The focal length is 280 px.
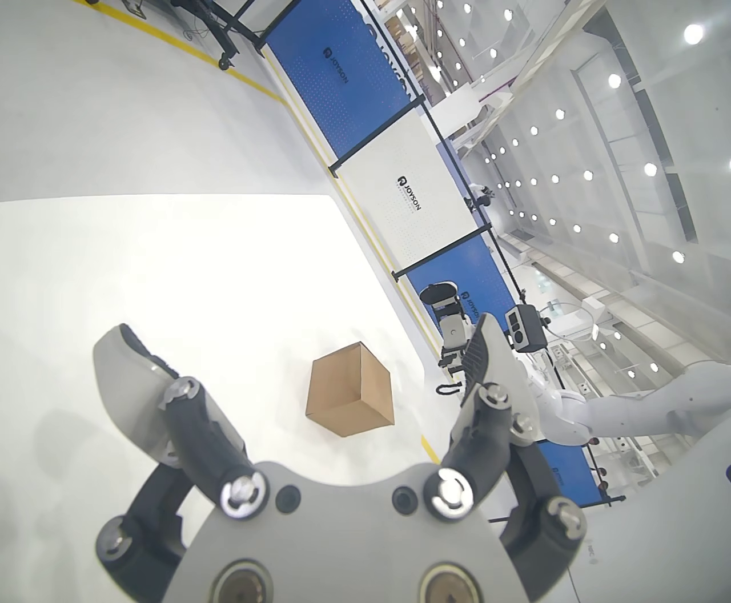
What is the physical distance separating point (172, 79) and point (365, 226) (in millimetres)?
2168

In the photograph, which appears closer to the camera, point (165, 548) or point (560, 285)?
point (165, 548)

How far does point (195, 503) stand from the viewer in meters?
0.194

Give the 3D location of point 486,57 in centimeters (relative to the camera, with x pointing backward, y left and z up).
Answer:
(-518.4, -278.8, 504.1)

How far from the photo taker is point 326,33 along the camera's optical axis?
2634 millimetres

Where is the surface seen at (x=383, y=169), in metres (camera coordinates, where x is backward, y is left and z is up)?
(-2.924, -0.369, 1.484)

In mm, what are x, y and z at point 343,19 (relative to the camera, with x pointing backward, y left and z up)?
(-2541, 58, 2857)

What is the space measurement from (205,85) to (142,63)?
0.464m

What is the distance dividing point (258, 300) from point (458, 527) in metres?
0.324

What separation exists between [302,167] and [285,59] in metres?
1.558

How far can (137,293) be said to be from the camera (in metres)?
0.219

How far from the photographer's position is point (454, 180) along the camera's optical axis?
107.75 inches

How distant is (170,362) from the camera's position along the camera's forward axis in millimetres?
222

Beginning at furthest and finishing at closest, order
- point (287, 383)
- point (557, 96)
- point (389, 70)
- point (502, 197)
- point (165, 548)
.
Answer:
1. point (502, 197)
2. point (557, 96)
3. point (389, 70)
4. point (287, 383)
5. point (165, 548)

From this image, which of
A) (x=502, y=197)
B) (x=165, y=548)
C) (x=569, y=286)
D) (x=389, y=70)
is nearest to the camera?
(x=165, y=548)

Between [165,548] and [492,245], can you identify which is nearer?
[165,548]

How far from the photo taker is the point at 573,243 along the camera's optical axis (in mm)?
6119

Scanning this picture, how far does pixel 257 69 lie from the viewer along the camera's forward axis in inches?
101.99

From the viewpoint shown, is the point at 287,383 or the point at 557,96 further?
the point at 557,96

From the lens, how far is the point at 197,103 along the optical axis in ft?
4.883

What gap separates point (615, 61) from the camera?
3486 mm

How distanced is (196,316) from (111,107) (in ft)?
4.369

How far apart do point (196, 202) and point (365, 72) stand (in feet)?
10.708
